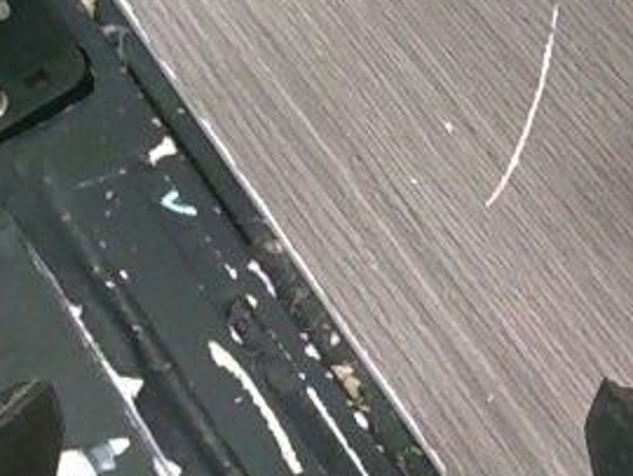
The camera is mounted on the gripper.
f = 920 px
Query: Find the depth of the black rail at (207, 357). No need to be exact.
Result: About 29 centimetres
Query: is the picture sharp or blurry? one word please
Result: blurry
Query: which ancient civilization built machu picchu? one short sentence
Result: machu picchu was built by the inca.
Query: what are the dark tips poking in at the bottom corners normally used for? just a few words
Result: gripping and picking things up
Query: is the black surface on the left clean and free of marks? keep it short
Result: no, it's scuffed and chipped
